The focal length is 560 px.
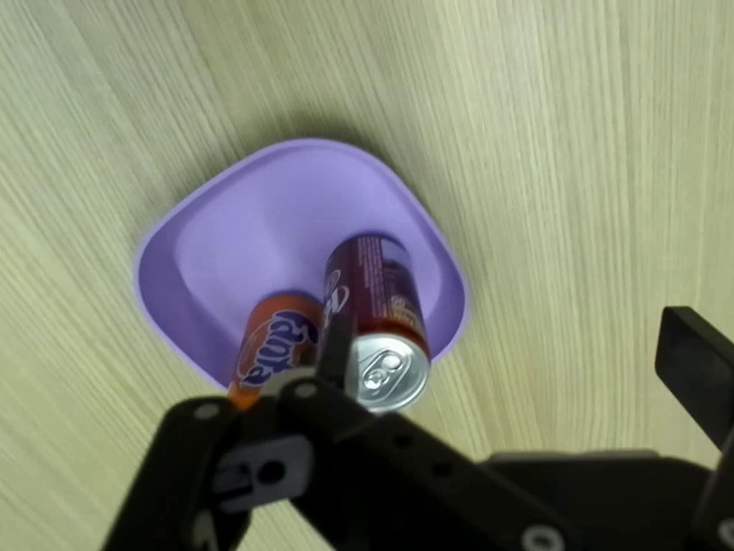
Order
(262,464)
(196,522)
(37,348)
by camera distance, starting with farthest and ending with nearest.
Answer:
(37,348) > (262,464) > (196,522)

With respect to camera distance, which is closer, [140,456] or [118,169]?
[118,169]

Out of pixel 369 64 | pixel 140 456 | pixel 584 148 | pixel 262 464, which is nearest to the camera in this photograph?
pixel 262 464

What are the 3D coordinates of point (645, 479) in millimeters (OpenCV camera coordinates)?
(44, 32, 86)

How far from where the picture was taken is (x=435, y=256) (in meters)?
0.365

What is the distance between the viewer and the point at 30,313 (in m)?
0.389

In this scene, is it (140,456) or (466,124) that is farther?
(140,456)

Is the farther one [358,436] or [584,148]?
[584,148]

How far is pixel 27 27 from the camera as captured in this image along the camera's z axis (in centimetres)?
29.5

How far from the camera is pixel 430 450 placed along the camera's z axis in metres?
0.087

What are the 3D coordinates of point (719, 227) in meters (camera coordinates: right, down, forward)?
(0.239, -0.032, 0.363)

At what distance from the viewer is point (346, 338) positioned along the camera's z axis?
14.2cm

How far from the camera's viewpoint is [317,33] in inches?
11.70

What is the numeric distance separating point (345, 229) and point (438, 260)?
0.212 ft

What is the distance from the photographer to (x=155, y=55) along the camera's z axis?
303 millimetres

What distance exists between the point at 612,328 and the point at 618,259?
2.40 inches

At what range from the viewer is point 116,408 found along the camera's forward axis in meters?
0.436

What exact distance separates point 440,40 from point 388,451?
26.5cm

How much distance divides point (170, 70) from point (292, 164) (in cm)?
8.1

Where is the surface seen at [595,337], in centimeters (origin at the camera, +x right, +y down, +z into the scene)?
(17.2, 4.6, 41.1)

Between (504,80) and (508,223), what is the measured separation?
0.092 m

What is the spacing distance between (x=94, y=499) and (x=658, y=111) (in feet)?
1.716

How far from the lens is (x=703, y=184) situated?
346 millimetres
